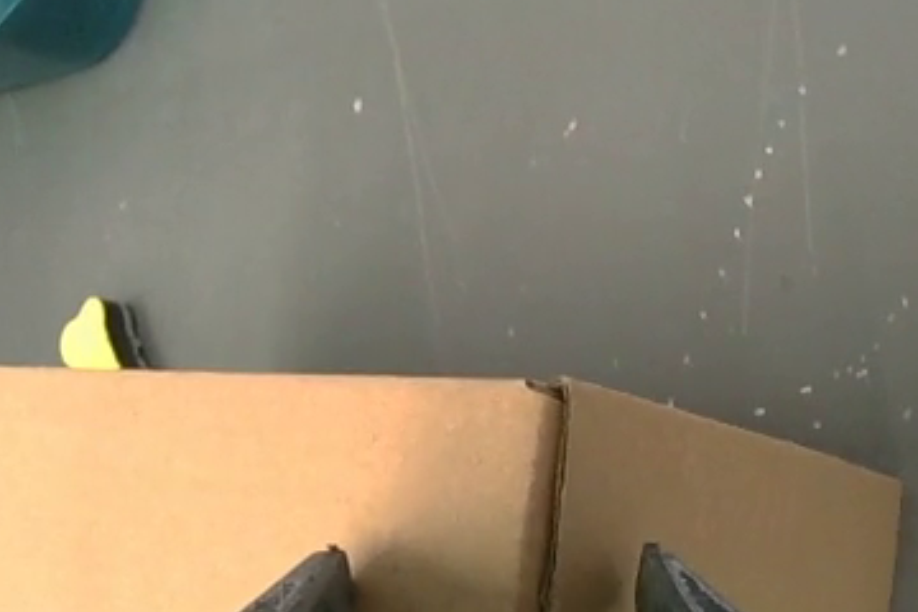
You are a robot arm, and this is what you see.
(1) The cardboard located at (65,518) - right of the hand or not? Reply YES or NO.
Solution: NO.
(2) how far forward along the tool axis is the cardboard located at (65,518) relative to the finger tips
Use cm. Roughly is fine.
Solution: 4
